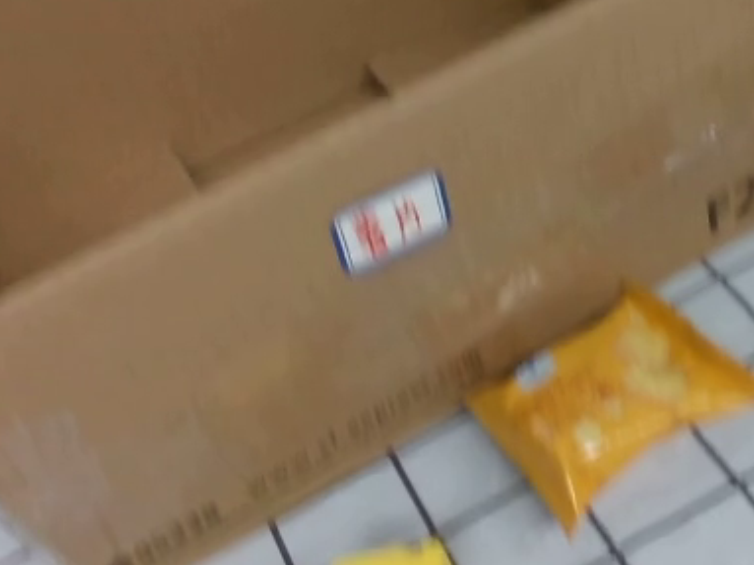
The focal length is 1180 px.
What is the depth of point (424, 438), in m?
0.433
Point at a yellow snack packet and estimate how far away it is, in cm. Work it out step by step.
Position in the image: (638, 376)
Edge pixels: (519, 465), (703, 336)
Size in pixels = √((703 − 519)² + (465 − 336)²) = 225 px
Actual size ≈ 7.8 cm
Distance = focal length × actual size ÷ size in pixels = 1180 × 7.8 ÷ 225 = 40.9 cm
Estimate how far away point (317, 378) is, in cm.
38.4
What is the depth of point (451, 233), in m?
0.375
